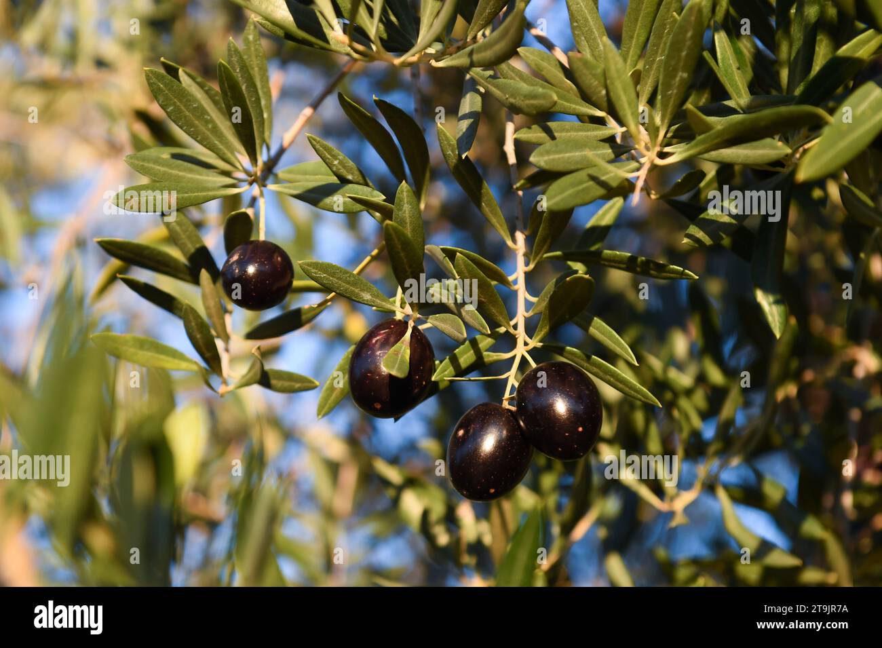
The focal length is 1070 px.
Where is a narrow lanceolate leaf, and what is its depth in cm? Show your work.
Pixel: (750, 129)
Edge pixels: (662, 161), (823, 111)
Span in the image = √((823 - 662)² + (161 - 111)²) = 169 px
True span ≈ 3.3 cm
Distance from the camera = focal length × true span / span in the image = 1070 × 3.3 / 169 = 20.9 cm
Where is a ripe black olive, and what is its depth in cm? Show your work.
Pixel: (559, 410)
Edge pixels: (541, 364), (579, 457)
Span in the image = √((579 - 541)² + (457 - 364)²) = 100 px
True span ≈ 2.3 cm
Distance from the camera = focal length × true span / span in the image = 1070 × 2.3 / 100 = 24.6 cm
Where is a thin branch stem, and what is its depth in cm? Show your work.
Pixel: (519, 253)
Edge pixels: (508, 110), (511, 406)
Span in the image = √((511 - 508)² + (406 - 110)²) = 296 px
True span ≈ 6.8 cm
Distance from the camera = focal length × true span / span in the image = 1070 × 6.8 / 296 = 24.6 cm
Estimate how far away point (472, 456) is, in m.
0.25
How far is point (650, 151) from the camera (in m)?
0.23
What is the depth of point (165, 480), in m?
0.29
